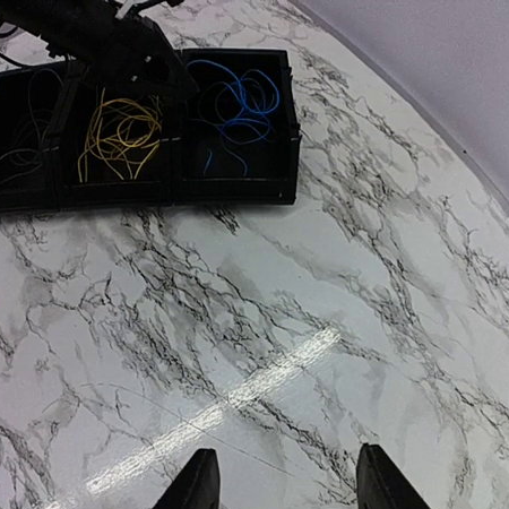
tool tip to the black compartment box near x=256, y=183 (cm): 30.9
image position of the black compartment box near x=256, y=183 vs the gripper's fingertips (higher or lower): higher
